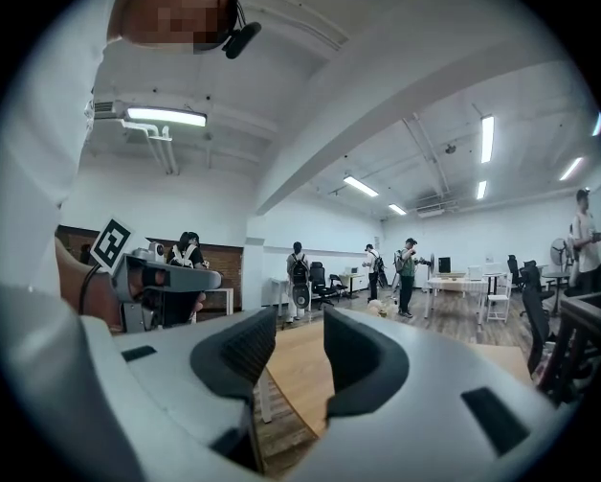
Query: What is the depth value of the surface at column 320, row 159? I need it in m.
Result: 1.24 m.
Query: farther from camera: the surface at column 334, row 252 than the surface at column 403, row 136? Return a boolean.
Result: True
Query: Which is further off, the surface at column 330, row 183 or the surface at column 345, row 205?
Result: The surface at column 345, row 205.
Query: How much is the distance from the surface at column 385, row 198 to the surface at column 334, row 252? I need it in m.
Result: 2.65 m.
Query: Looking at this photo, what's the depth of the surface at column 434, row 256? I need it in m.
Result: 3.95 m.
